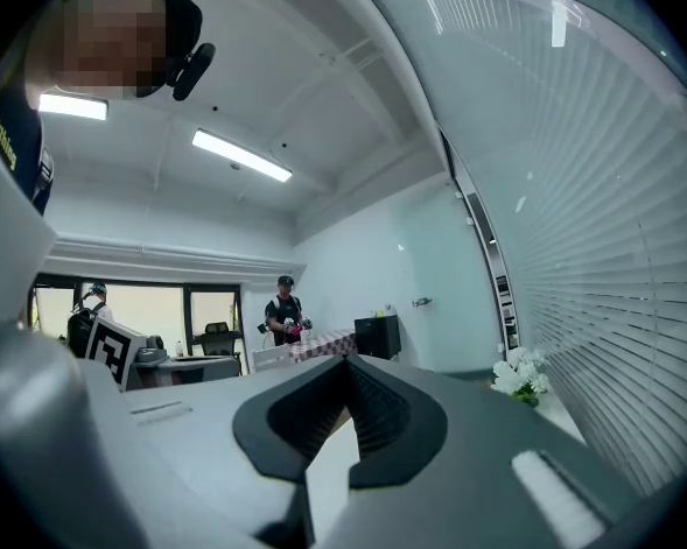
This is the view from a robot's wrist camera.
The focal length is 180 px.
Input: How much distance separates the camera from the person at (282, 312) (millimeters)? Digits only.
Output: 2218
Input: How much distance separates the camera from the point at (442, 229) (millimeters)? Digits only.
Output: 1859
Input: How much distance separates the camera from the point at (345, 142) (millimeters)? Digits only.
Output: 2371
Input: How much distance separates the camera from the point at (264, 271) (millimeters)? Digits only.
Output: 3147
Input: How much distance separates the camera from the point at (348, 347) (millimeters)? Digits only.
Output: 2083
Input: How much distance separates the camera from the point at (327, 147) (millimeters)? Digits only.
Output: 2399
